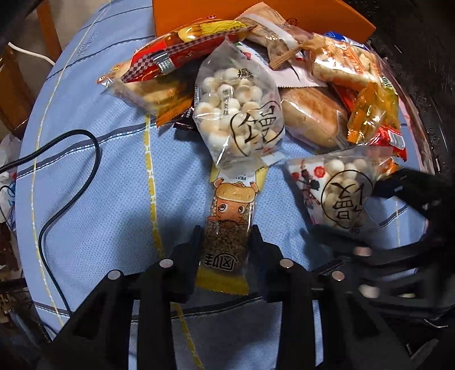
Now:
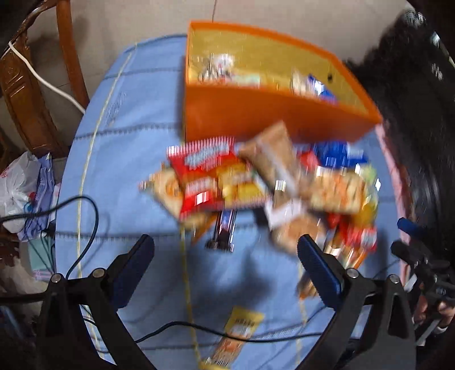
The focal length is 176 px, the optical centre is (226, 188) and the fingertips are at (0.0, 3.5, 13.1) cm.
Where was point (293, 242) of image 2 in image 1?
[308, 112]
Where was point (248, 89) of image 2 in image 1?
out of view
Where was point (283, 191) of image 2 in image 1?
[279, 42]
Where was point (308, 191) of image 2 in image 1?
[310, 44]
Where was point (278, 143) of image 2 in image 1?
[262, 11]
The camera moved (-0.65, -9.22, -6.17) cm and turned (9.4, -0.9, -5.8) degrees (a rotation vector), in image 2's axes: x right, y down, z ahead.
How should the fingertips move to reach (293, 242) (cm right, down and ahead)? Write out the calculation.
Same point in image 1: (308, 112)
Lens distortion: too large to triangulate
Depth ≈ 17.9 cm
Right of the camera ≈ 7.6 cm
Down from the camera ≈ 6.0 cm
Offset = (right, down, depth) - fingertips = (7.6, 6.0, 17.9) - (0.0, 3.5, 13.1) = (7.6, 2.5, 4.8) cm
Between the fingers? no
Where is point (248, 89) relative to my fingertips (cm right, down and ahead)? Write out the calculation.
Same point in image 1: out of view, so can't triangulate
Depth ≈ 15.3 cm
Right of the camera ≈ 2.2 cm
Down from the camera ≈ -9.8 cm
Offset = (right, down, depth) - fingertips = (2.2, -9.8, 15.3) - (0.0, 3.5, 13.1) = (2.2, -13.3, 2.2) cm
Between the fingers? no
